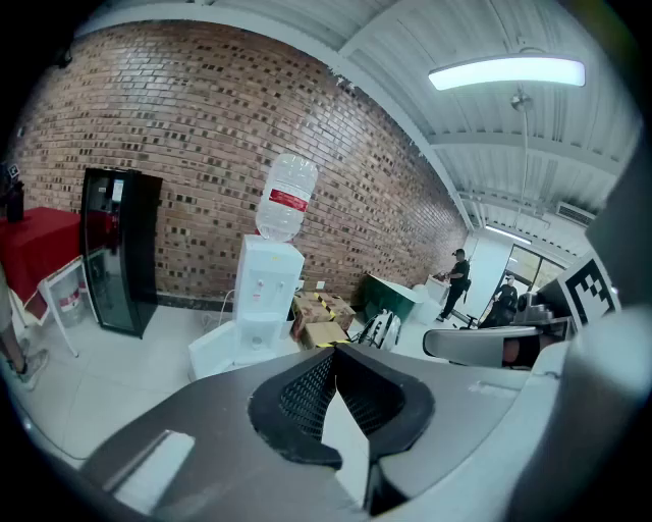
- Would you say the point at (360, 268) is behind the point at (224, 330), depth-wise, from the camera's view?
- yes
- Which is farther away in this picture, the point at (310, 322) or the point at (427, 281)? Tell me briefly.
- The point at (427, 281), by depth.
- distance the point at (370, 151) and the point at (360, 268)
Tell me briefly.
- About 1.28 meters.
